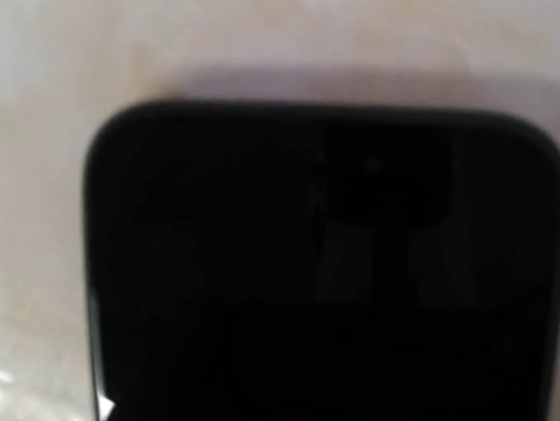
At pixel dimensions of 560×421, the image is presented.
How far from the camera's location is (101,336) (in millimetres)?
106

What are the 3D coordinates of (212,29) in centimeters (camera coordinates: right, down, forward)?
(-1.1, -2.9, 10.2)

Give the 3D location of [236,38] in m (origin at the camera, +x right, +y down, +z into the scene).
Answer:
(-0.007, -0.027, 0.102)

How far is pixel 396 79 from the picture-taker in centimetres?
9.9

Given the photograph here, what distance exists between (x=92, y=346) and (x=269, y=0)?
2.50 inches

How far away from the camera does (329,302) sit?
0.319 feet

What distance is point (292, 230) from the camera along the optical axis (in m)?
0.098

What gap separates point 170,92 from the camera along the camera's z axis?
0.104m

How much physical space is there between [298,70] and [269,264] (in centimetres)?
3.0

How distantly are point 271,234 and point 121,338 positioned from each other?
1.19 inches

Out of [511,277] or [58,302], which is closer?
[511,277]

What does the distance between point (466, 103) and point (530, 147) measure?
14mm

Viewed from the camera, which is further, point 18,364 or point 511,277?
point 18,364

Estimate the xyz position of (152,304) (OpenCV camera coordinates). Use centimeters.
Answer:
(-2.0, 1.5, 10.3)

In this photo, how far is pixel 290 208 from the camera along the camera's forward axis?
9.7 centimetres

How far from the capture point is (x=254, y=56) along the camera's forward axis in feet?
0.334

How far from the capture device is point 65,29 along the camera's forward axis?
0.345 feet

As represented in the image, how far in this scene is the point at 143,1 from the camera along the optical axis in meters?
0.103

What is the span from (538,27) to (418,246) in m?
0.039
